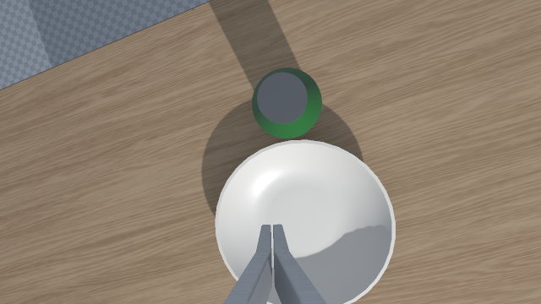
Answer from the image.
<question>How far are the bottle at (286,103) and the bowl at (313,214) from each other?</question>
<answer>15.4 centimetres</answer>
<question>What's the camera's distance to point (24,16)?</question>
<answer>118.9 centimetres</answer>
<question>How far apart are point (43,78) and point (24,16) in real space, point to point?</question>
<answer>130.1 centimetres</answer>
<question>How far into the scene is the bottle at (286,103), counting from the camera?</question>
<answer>16.1 centimetres</answer>
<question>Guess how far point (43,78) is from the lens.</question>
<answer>31.0 centimetres</answer>
